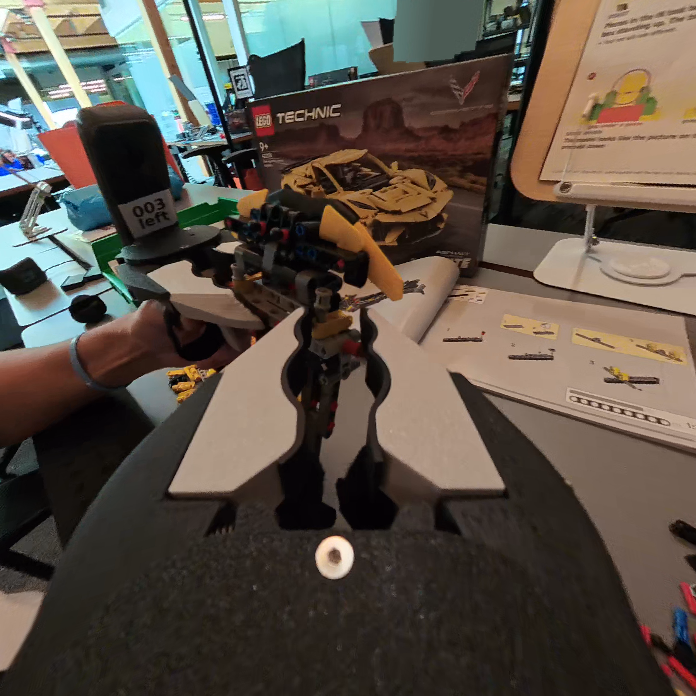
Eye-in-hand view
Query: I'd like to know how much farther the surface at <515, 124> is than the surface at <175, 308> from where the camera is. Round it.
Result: 43 in
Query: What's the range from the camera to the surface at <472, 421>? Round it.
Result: 3 in
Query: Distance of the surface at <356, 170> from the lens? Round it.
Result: 19 in
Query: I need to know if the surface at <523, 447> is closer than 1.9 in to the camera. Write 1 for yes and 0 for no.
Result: 0
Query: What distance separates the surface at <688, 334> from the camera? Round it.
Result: 14 in
